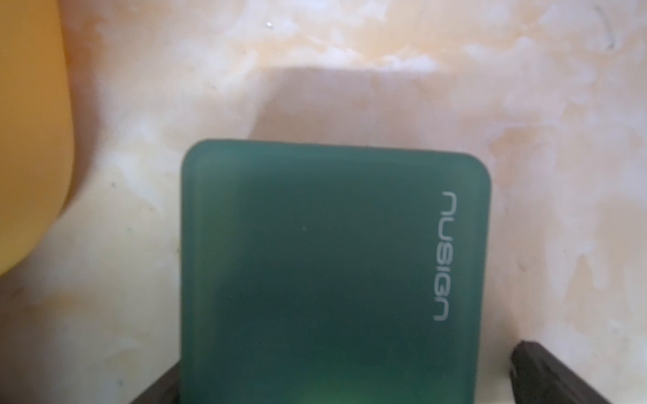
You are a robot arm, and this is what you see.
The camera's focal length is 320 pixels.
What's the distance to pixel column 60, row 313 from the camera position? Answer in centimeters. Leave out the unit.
10.8
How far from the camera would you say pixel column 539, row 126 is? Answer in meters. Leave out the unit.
0.086
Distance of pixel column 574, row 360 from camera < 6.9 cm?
no
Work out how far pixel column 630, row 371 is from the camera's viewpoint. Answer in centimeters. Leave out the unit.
9.0
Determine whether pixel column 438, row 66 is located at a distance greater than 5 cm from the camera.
yes
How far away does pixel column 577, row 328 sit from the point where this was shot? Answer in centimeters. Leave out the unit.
9.1
